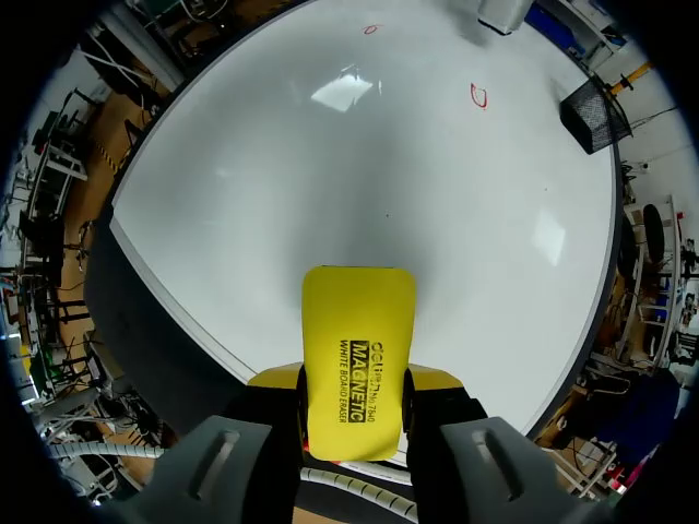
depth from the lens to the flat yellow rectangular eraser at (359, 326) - 0.087 m.
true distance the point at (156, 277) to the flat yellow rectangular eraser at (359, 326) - 0.207 m.
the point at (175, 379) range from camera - 0.159 m.
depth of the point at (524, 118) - 0.167 m.
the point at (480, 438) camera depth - 0.044 m.
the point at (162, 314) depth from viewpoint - 0.160 m.
